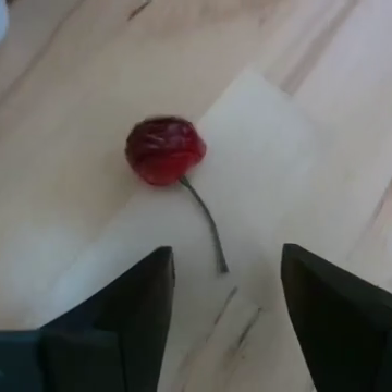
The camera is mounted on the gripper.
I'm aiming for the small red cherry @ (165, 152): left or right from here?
left
